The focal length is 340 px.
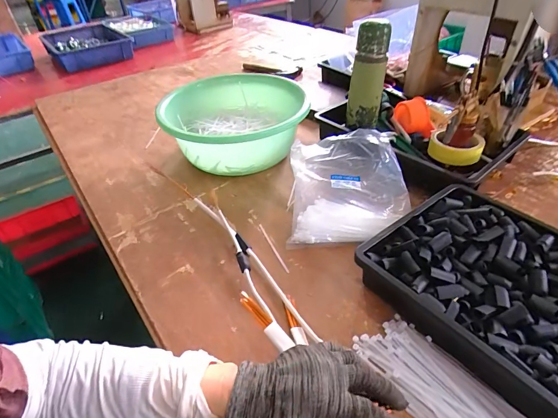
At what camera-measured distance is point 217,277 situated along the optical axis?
1.654ft

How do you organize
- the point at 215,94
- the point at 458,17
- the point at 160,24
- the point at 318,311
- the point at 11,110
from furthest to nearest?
the point at 458,17 → the point at 160,24 → the point at 11,110 → the point at 215,94 → the point at 318,311

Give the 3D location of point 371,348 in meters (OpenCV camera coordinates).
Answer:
(0.111, 0.168, 0.411)

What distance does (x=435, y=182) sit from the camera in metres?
0.584

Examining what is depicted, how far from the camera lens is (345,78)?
3.211 ft

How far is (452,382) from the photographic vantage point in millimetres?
371

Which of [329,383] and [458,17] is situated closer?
[329,383]

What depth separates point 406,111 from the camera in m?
0.761

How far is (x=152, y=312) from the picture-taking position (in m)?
0.463

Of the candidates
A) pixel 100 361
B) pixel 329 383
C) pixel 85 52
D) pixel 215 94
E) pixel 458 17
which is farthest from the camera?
pixel 458 17

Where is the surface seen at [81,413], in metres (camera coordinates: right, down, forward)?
(-0.187, 0.193, 0.322)

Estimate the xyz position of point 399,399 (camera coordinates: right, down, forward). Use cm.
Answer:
(11.2, 17.8, 31.8)

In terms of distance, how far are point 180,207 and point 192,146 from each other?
0.115 meters

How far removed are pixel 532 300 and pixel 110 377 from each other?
1.543 ft

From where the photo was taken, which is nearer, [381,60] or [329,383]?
[329,383]

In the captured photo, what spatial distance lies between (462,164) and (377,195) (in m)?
0.197

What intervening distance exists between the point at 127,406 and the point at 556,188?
0.754 metres

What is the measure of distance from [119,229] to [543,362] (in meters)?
0.612

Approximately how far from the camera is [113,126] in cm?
89.6

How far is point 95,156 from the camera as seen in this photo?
0.794m

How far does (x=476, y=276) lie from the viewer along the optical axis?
43.0cm

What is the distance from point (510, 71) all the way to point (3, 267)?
1.562 meters

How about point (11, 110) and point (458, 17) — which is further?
point (458, 17)
